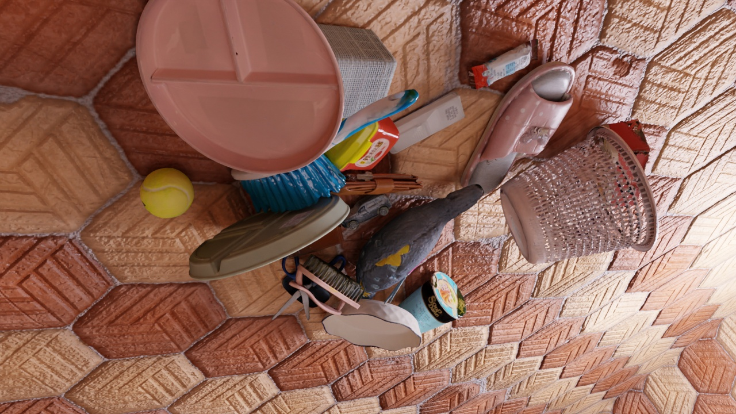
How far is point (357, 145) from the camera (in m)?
0.677
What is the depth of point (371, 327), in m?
1.042
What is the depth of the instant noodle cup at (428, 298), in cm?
112.6
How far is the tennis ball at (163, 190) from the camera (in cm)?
68.0
